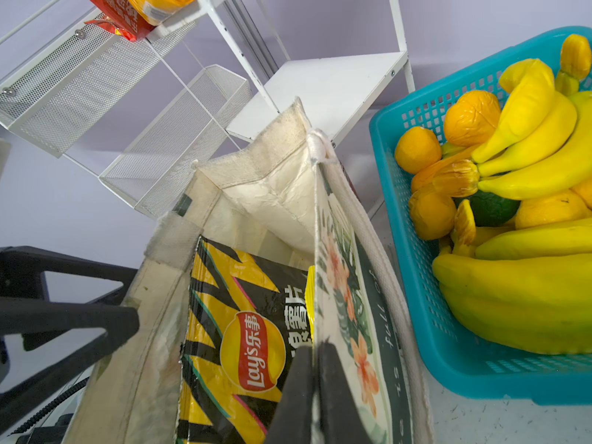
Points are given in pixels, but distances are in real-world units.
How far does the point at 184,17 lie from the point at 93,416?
284mm

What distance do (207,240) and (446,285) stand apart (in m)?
0.233

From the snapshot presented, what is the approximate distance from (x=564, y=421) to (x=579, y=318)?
0.098m

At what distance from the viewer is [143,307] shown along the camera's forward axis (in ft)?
0.626

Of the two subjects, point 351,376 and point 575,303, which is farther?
point 575,303

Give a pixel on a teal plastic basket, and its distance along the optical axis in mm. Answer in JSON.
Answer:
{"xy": [405, 269], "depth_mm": 233}

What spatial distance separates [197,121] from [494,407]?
26.66 inches

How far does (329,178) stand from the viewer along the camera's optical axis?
0.517 ft

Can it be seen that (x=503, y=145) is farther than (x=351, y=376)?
Yes

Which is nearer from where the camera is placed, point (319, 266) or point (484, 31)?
point (319, 266)

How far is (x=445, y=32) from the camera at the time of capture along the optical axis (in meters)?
0.383

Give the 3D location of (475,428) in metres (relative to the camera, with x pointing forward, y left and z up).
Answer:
(0.228, -0.170, -0.183)

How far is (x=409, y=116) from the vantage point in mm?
364

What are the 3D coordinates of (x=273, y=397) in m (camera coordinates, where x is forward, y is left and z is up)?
(0.195, 0.016, -0.124)

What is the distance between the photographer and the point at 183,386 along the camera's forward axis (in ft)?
0.567

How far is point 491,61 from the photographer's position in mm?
306

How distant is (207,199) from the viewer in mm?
237

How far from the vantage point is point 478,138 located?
1.004ft

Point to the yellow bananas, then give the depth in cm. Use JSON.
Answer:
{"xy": [558, 292], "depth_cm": 17.2}
